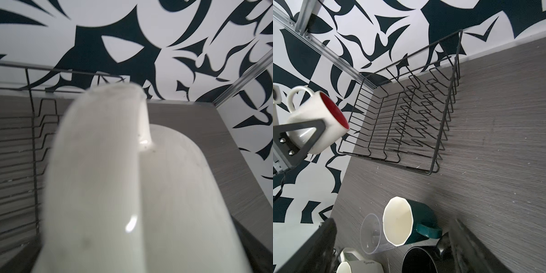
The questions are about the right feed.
* **forward distance from the fingertips along the tool axis to the mug located at 319,115:** 18.0 cm
* **required lateral move for the mug located at 319,115:** left
